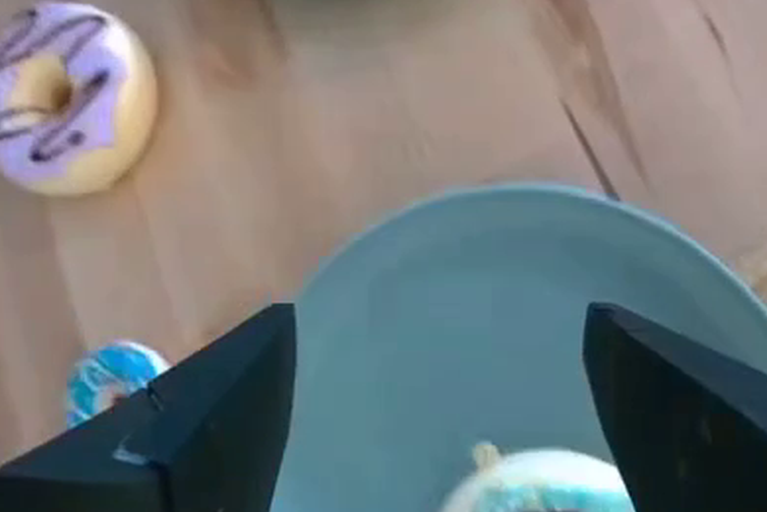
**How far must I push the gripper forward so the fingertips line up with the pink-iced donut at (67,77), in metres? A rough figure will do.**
For the fingertips to be even with the pink-iced donut at (67,77), the arm must advance 0.17m.

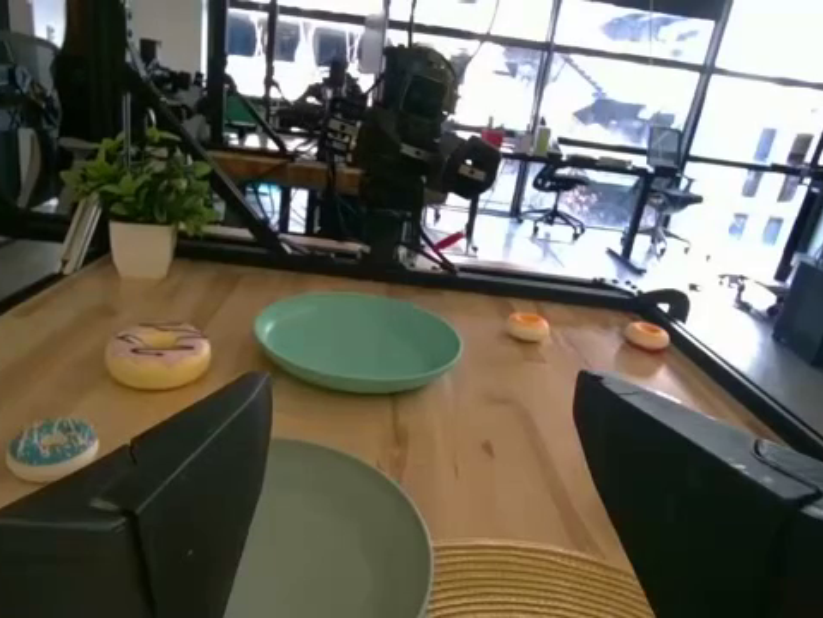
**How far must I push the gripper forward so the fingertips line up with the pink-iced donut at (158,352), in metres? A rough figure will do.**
For the fingertips to be even with the pink-iced donut at (158,352), the arm must advance 0.30m.

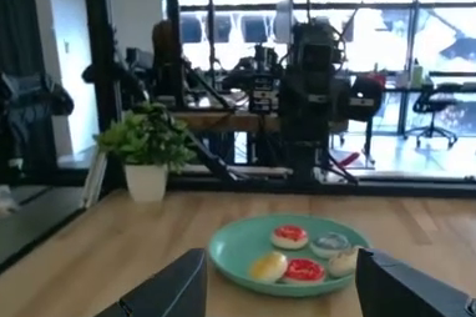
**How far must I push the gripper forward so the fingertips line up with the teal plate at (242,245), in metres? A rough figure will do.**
For the fingertips to be even with the teal plate at (242,245), the arm must advance 0.39m.

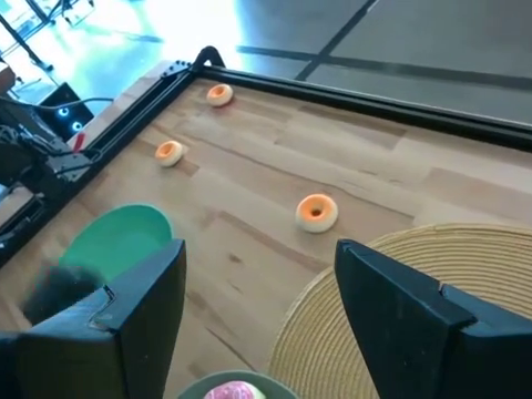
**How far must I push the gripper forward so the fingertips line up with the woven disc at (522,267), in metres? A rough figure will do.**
For the fingertips to be even with the woven disc at (522,267), the arm must advance 0.18m.

